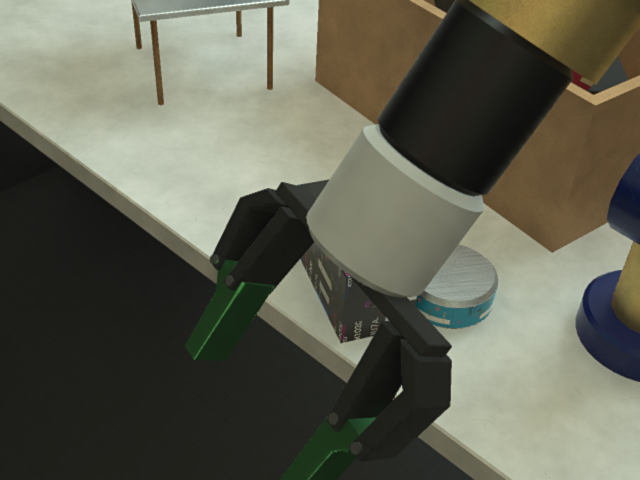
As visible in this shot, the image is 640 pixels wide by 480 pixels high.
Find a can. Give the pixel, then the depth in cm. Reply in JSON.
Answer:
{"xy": [460, 291], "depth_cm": 73.8}

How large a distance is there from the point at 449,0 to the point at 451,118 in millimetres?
705

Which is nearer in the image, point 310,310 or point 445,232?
point 445,232

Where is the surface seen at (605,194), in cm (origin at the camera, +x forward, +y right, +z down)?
(83.7, 28.4, -4.5)

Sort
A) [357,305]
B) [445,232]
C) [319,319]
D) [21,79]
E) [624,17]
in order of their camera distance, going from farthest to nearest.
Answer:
1. [21,79]
2. [319,319]
3. [357,305]
4. [445,232]
5. [624,17]

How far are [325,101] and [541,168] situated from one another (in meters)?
0.33

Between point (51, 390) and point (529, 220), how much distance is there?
47.58 inches

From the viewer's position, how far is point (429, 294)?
734mm

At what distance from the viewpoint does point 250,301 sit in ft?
1.24

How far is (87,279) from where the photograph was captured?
1.98 meters

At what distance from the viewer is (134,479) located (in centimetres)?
157.5

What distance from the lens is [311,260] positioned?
0.77 m

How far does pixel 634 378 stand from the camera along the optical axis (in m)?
0.71

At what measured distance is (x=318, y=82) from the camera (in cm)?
107.1

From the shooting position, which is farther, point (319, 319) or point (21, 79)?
point (21, 79)

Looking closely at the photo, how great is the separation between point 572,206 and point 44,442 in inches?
47.52

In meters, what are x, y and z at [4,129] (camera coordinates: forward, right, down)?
(2.132, -0.800, -0.280)

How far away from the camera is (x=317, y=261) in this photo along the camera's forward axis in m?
0.76
